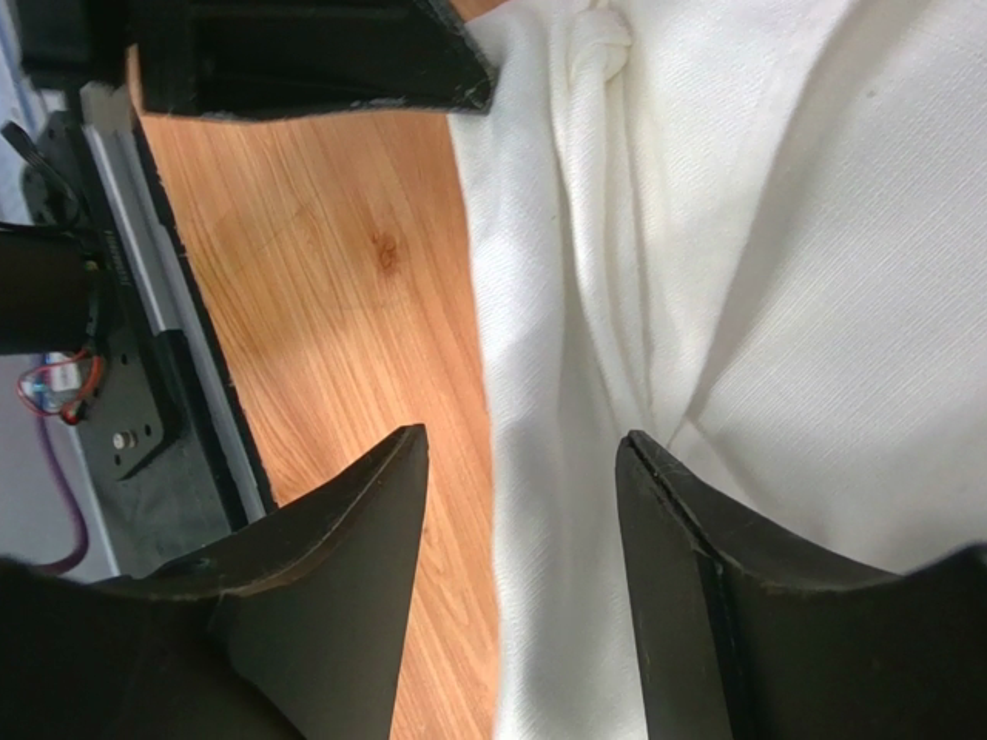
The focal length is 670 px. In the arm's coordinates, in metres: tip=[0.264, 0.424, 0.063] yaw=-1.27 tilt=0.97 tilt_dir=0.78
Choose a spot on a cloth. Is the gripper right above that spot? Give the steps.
Cloth: at (827, 201)
Spot straight below the gripper: (608, 420)
Gap right in the picture ≈ 0.055 m
Gap up in the picture ≈ 0.055 m
Picture right, in the arm's axes = (cos(yaw), sin(yaw)) = (cos(-1.27), sin(-1.27)) = (0.296, -0.955)
Picture up, in the arm's axes = (-sin(yaw), cos(yaw)) = (0.955, 0.296)
Move = gap right × picture right + gap up × picture up = 0.055 × (0.296, -0.955) + 0.055 × (0.955, 0.296) = (0.069, -0.036) m
Goal = tip + move = (0.264, 0.424) + (0.069, -0.036) = (0.333, 0.388) m
Distance to move = √(0.069² + (-0.036)²) = 0.078 m
Lined up (within 0.02 m)? 0.078 ≥ 0.02, so no
